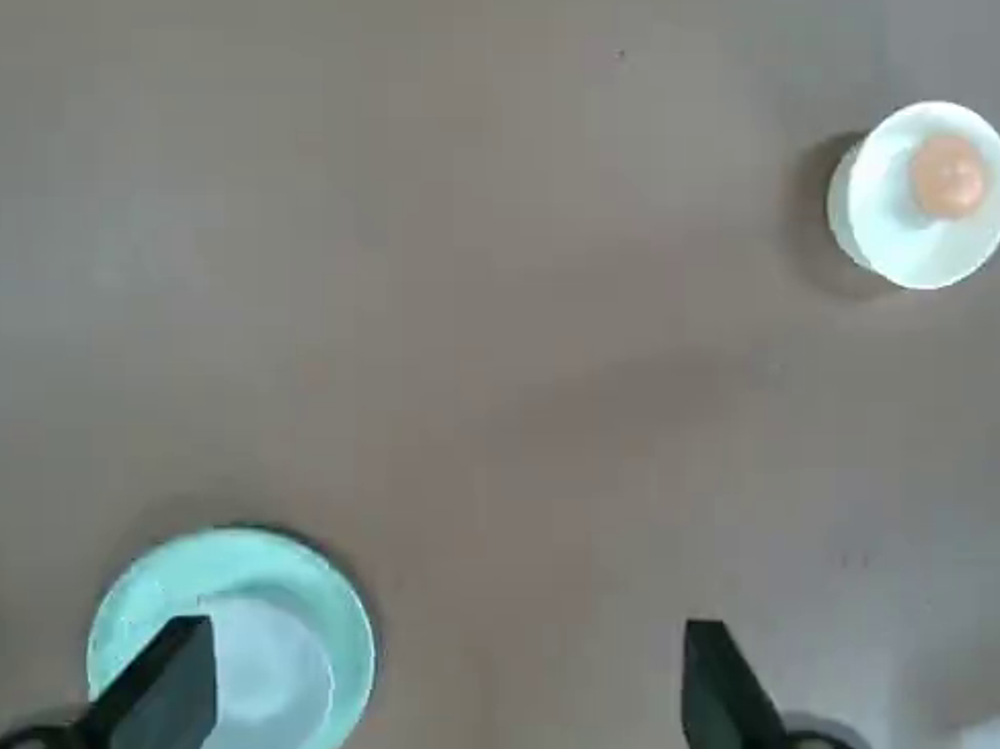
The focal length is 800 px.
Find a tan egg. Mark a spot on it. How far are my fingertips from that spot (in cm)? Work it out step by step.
Where the fingertips would meet: at (454, 630), depth ≈ 15.6 cm
Tan egg: at (947, 171), depth ≈ 53.1 cm
Forward = object depth − fingertip depth = 53.1 − 15.6 = 37.5 cm
Right of the fingertips ≈ 31.1 cm
Down from the fingertips ≈ -18.6 cm
Straight-line distance = √(forward² + right² + down²) = √(37.5² + 31.1² + (-18.6)²) = 52.1 cm
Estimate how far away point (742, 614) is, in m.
0.59
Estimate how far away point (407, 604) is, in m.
0.56
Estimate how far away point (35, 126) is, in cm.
48.4
